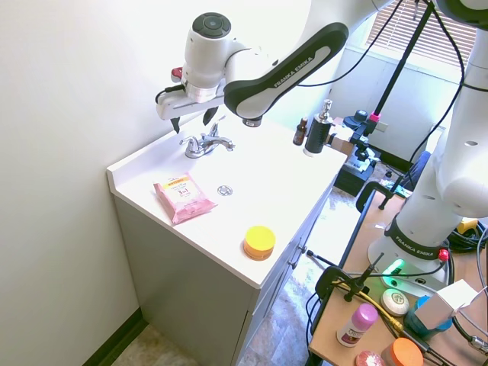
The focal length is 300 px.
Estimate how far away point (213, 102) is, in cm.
76.7
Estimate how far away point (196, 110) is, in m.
0.762
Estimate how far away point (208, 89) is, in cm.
66.0
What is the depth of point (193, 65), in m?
0.605
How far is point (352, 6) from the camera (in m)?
0.474
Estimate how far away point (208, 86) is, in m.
0.652
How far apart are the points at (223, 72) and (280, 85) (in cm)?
15.4
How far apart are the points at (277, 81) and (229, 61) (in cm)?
12.8
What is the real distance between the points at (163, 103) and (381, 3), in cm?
46.1
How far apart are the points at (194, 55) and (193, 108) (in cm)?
18.0
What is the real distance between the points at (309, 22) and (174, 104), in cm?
34.8
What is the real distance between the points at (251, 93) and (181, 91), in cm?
20.3
